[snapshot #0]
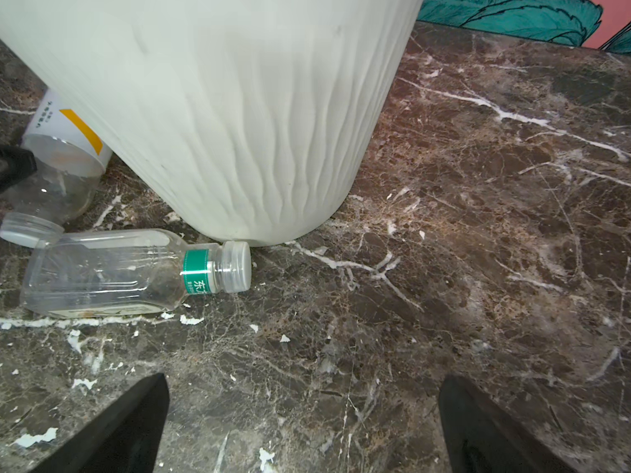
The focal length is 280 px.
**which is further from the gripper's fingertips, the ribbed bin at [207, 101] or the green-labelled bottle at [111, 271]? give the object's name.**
The green-labelled bottle.

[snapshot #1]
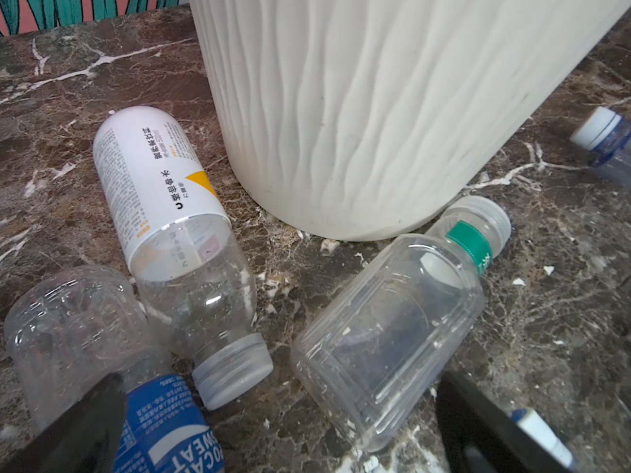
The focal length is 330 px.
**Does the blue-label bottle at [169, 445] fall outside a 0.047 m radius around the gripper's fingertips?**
Yes.

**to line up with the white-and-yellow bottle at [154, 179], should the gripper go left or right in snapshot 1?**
Left.

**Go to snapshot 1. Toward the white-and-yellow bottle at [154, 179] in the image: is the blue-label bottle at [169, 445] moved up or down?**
Up.

